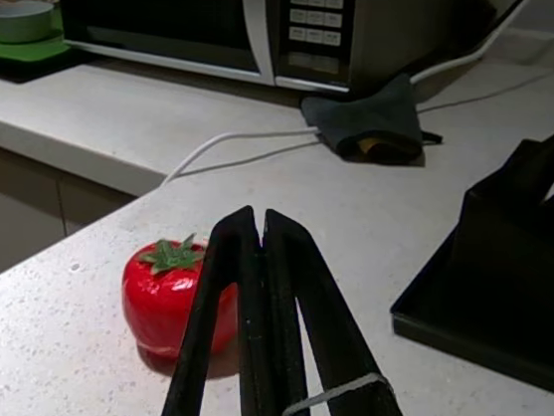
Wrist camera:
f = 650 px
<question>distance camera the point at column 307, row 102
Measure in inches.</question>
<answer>Approximately 29.9 inches.</answer>
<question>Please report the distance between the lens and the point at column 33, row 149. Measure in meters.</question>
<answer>Approximately 0.741 meters.</answer>
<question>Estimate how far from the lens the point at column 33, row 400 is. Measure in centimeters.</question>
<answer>Approximately 36.8 centimeters.</answer>
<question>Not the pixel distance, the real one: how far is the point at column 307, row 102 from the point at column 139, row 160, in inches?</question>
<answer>Approximately 8.3 inches.</answer>
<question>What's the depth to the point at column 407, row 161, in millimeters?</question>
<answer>Approximately 679 millimeters.</answer>
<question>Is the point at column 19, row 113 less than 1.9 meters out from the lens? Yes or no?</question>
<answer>Yes.</answer>
